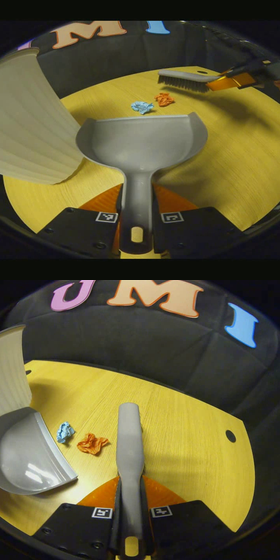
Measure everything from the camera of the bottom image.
direct distance the blue scrap @ [65, 431]–the broom @ [129, 442] (inches) = 6
the broom @ [129, 442] vs the blue scrap @ [65, 431] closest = broom
far object the dustpan @ [25, 455] vs the desk @ [192, 435] = desk
viewer distance to the orange scrap @ [91, 442] (inches) = 8
proximity winner the spot at pixel [48, 419] vs the spot at pixel [171, 487] = spot at pixel [171, 487]
true distance the spot at pixel [80, 428] to the orange scrap @ [91, 442] (inches) = 2
